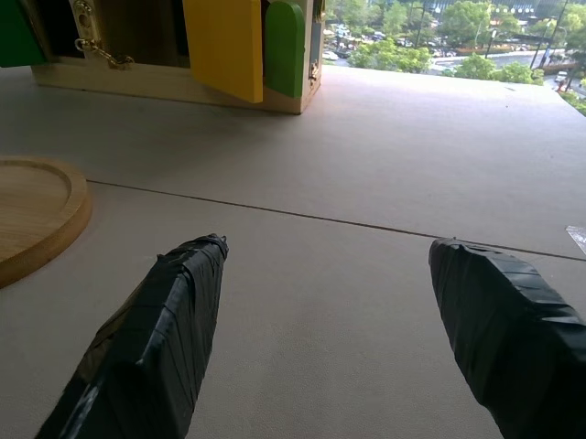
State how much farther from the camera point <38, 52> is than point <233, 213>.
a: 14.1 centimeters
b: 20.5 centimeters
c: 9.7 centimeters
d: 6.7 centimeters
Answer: a
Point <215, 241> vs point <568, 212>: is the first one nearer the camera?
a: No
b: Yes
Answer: b
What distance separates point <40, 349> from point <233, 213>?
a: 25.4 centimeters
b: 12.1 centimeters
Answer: b
